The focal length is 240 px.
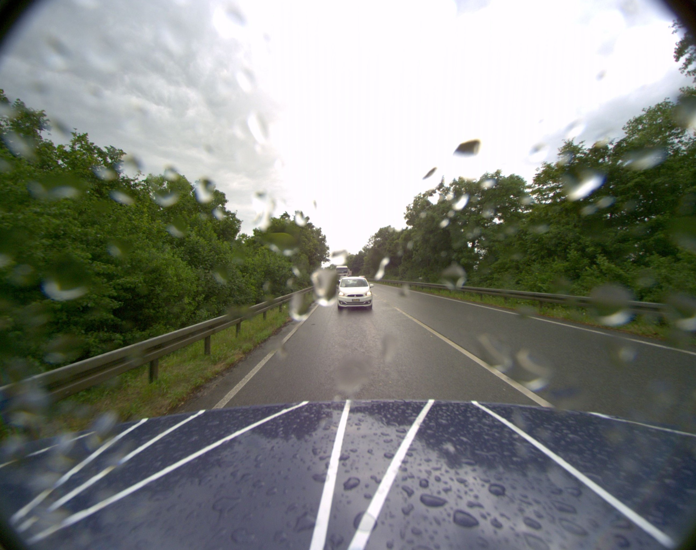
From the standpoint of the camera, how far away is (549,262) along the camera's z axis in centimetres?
1329

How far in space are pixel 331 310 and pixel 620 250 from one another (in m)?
12.0

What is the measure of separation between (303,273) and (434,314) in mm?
15023

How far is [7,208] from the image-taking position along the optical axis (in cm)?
334

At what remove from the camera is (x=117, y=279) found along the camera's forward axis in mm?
4633

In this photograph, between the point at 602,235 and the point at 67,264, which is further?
the point at 602,235

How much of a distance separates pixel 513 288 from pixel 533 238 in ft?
11.5

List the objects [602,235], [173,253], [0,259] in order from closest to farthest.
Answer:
[0,259] → [173,253] → [602,235]

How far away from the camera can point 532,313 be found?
30.3ft

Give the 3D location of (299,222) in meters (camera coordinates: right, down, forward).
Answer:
(-7.47, -8.27, 36.57)

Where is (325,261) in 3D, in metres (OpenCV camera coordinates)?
(-6.49, -4.49, 67.77)

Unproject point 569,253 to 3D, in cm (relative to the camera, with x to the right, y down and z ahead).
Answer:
(1018, -110, 1133)

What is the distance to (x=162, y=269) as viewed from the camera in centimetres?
577

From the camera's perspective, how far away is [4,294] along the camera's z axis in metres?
2.72

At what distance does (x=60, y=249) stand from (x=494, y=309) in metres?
13.5

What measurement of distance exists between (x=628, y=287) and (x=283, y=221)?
28843 mm

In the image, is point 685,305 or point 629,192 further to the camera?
point 629,192

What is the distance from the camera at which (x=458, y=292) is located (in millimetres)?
18247

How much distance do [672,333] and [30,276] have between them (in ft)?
41.7

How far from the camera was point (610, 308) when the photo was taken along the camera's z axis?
6.54m

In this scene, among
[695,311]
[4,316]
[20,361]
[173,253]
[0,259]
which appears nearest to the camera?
[20,361]

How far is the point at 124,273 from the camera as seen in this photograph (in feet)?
16.6
